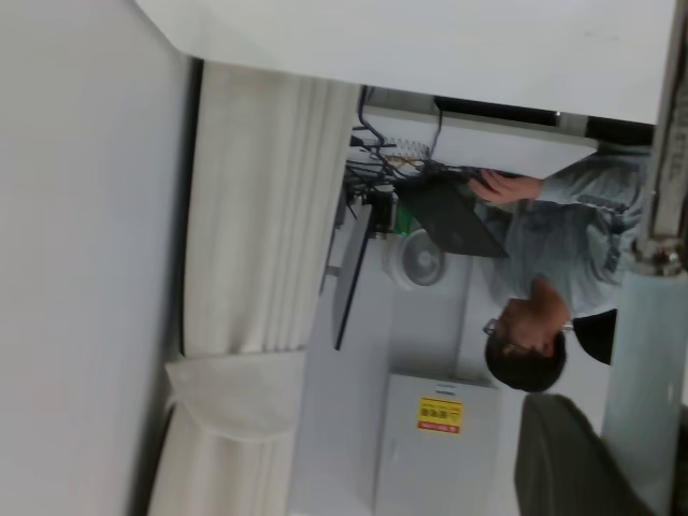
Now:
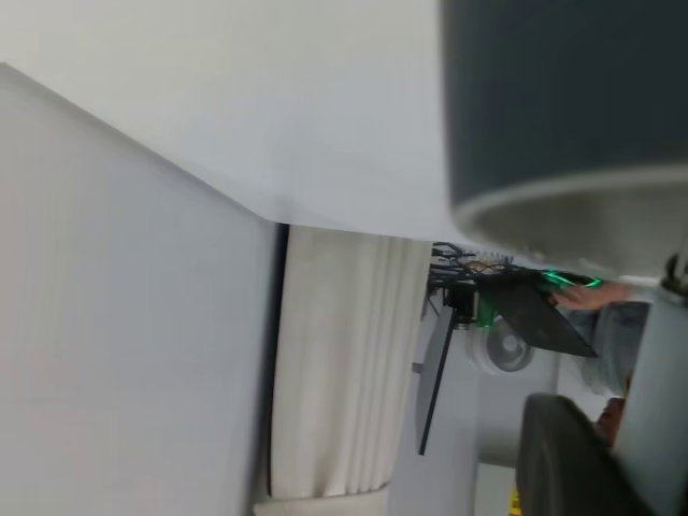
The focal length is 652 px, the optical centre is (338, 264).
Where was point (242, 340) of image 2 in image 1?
[152, 184]
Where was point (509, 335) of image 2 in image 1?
[424, 251]
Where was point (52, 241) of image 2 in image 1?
out of view
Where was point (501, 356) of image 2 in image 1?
[416, 271]
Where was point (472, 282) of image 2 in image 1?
[391, 188]
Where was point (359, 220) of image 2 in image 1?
[280, 48]
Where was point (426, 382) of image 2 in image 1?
[342, 283]
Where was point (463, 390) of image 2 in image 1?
[378, 305]
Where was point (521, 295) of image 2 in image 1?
[439, 196]
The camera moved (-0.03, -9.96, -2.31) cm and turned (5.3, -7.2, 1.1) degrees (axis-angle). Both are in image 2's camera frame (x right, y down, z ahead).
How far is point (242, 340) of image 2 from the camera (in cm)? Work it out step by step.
Same point in image 1: (152, 184)
Lens distortion: small
Without the rotation = (152, 184) rotated by (-5.3, 7.2, -1.1) degrees = (238, 249)
Shift in y = 249 − 340 = -91 px
Pixels from centre = 249 − 264 = -15 px
Depth = (focal length × move down − pixels from centre × move ahead) ÷ shift = (652 × (-9.96) − (-15) × (-2.31)) ÷ (-91) = (-6493.92 − 34.65) ÷ (-91) = -6528.57 ÷ (-91) = 71.7 cm
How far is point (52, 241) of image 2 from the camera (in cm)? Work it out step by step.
Same point in image 1: out of view, so can't triangulate
Estimated depth ≈ 40.1 cm
